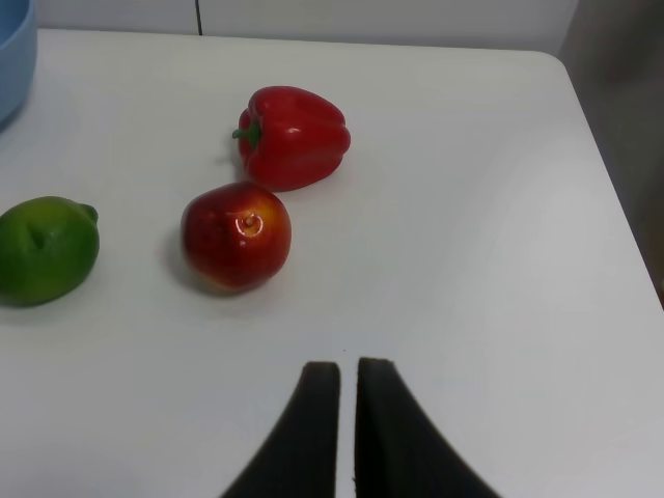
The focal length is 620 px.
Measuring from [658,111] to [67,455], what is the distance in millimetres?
786

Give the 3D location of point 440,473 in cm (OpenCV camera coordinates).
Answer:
(1.4, 2.8, 8.0)

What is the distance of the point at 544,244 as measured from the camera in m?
0.51

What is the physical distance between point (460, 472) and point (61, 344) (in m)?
0.40

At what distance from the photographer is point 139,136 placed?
561mm

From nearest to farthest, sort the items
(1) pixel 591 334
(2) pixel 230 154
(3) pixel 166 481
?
(3) pixel 166 481, (1) pixel 591 334, (2) pixel 230 154

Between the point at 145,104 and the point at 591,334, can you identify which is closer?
the point at 591,334

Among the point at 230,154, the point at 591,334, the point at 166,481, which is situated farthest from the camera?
the point at 230,154

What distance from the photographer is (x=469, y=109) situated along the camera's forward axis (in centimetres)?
61.9

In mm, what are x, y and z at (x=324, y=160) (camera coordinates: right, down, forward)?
(-4, -77, 519)

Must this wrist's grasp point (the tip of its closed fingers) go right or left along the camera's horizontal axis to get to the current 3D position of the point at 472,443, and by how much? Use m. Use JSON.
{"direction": "right", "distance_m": 0.086}

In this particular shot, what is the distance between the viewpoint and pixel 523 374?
0.43 meters

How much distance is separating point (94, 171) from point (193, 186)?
0.08m

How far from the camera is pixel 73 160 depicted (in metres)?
0.54

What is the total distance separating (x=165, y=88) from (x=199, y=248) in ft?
0.80

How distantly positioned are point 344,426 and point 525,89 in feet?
1.36

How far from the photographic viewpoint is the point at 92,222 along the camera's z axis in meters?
0.45

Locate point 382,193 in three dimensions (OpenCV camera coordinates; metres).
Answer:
(0.046, -0.051, 0.539)

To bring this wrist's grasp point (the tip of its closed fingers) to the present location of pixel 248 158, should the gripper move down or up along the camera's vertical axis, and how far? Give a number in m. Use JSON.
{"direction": "up", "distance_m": 0.108}

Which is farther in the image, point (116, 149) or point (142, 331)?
point (116, 149)

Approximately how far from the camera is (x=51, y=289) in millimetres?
430

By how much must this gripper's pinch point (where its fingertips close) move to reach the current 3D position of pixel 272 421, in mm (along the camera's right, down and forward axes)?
(-41, 77, 281)

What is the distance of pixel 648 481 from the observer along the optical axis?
0.39 metres

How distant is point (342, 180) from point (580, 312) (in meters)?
0.22

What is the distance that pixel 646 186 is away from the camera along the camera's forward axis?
926mm

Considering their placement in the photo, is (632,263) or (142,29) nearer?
(632,263)

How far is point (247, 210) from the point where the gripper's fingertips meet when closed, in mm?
314
